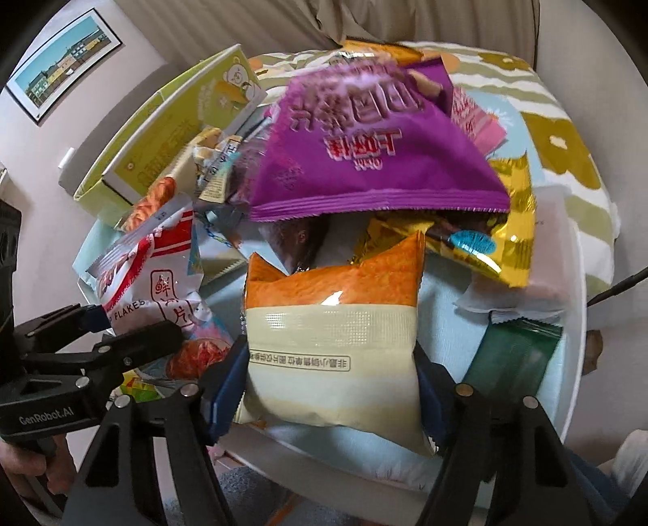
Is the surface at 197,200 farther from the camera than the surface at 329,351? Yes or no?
yes
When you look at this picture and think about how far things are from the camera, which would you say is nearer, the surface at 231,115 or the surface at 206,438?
surface at 206,438
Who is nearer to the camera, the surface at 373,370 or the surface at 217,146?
surface at 373,370
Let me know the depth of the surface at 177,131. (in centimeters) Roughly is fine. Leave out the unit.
22
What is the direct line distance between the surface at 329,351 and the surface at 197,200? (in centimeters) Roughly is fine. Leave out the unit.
17
